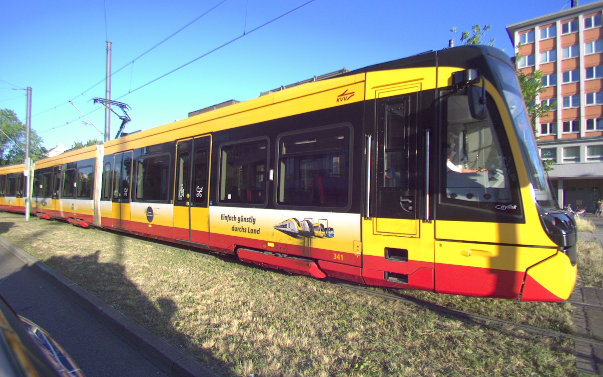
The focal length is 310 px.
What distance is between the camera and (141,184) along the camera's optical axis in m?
9.26

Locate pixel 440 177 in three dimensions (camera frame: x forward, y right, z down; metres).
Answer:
(3.84, 1.76, -0.12)

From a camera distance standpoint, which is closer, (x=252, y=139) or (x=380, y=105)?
(x=380, y=105)

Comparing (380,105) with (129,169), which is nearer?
(380,105)

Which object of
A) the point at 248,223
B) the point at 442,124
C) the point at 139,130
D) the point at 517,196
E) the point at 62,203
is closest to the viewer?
the point at 517,196

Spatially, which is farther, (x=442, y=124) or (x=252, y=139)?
(x=252, y=139)

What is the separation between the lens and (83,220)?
12223mm

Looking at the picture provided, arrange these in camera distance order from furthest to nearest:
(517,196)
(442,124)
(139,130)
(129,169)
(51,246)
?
(139,130), (129,169), (51,246), (442,124), (517,196)

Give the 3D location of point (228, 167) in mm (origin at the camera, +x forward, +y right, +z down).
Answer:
(6783, -1487, -426)

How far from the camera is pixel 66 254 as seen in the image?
267 inches

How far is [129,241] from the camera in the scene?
30.4ft

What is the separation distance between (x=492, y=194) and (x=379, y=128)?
60.7 inches

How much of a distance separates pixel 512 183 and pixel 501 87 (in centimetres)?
105

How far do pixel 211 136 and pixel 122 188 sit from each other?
4.58 metres

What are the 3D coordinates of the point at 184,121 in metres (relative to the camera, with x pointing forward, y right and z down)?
(7.53, -2.70, -1.55)

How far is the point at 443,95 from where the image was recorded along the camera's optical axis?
12.4 feet

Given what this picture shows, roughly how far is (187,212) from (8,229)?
9692 mm

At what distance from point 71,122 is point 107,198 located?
12031 mm

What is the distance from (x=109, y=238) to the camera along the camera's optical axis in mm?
9614

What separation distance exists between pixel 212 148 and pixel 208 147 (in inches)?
3.7

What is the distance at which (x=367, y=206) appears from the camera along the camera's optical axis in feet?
13.8

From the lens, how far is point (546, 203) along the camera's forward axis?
323 centimetres

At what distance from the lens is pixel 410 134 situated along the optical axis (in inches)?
156
